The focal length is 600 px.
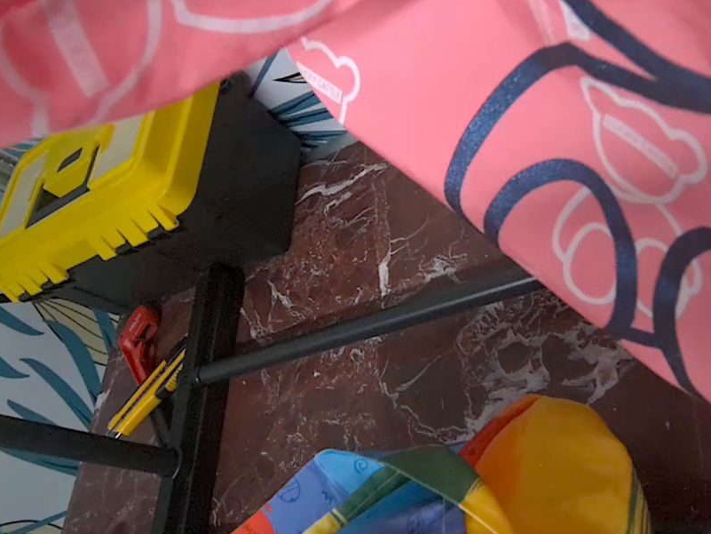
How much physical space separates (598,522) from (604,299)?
0.105 metres

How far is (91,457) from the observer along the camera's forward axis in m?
0.537

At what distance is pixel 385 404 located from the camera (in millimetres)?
494

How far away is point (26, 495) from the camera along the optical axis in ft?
2.607

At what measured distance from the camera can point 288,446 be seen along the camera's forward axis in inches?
21.76

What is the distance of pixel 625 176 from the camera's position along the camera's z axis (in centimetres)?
13.8

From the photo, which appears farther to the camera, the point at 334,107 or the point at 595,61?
the point at 334,107

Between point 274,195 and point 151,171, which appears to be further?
point 274,195

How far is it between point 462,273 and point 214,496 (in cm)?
31.2

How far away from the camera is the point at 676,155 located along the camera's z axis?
0.395ft

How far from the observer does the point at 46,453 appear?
51.6 cm

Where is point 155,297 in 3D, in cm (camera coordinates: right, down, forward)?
(-24.5, 3.2, 78.1)

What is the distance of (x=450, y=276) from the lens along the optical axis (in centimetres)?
49.5

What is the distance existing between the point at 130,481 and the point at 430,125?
0.643 m

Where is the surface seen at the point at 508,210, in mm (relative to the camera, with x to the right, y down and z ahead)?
(45, -16, 169)

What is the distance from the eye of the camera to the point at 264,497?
55.1 centimetres

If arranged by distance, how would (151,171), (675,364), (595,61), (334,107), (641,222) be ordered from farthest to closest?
(151,171) → (334,107) → (675,364) → (641,222) → (595,61)

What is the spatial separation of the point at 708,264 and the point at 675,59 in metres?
0.052

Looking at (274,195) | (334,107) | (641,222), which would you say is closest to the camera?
(641,222)

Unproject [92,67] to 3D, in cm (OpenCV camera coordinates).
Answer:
(-4.1, -3.0, 9.8)

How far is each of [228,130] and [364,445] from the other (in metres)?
0.313

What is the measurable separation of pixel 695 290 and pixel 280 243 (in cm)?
52.7

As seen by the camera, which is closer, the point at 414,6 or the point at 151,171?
the point at 414,6
